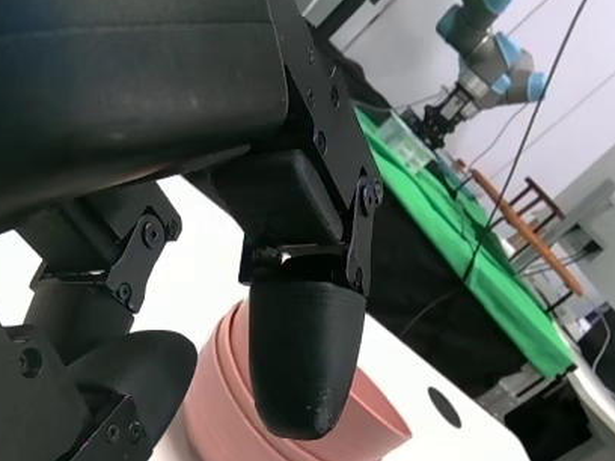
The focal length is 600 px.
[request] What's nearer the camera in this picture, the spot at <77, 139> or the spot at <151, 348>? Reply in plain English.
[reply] Looks like the spot at <77, 139>.
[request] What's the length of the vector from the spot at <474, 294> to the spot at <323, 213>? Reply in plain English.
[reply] It comes to 103.6 cm.
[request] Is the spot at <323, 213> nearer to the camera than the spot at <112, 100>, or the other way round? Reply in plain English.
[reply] The spot at <112, 100> is in front.
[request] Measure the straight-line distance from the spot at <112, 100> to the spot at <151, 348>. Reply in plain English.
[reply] roughly 6.6 cm
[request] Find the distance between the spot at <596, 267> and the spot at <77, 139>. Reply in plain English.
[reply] Approximately 175.8 cm.
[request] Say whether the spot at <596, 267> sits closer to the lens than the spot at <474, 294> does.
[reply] no
